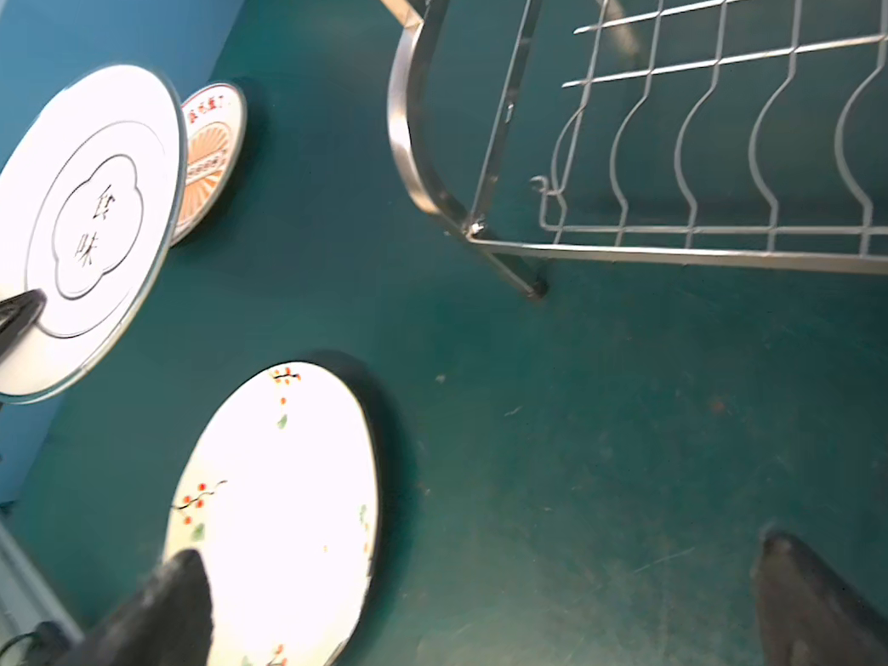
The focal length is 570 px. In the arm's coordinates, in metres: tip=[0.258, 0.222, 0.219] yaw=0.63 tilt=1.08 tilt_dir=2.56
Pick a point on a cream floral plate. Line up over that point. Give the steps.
Cream floral plate: pixel (272, 504)
Going straight down, the gripper lands at: (721, 582)
Offset right in the image ≈ -0.284 m
Offset up in the image ≈ 0.047 m
Image right, in the arm's axes = (cos(yaw), sin(yaw)) = (cos(0.63), sin(0.63)) = (0.808, 0.589)
Image up, in the arm's axes = (-sin(yaw), cos(yaw)) = (-0.589, 0.808)
Move = offset right × image right + offset up × image up = -0.284 × (0.808, 0.589) + 0.047 × (-0.589, 0.808) = (-0.257, -0.129) m
Goal = tip + move = (0.258, 0.222) + (-0.257, -0.129) = (0.001, 0.093) m
Distance to move = √((-0.257)² + (-0.129)²) = 0.288 m
Lined up before the move (within 0.02 m)? 0.288 ≥ 0.02, so no
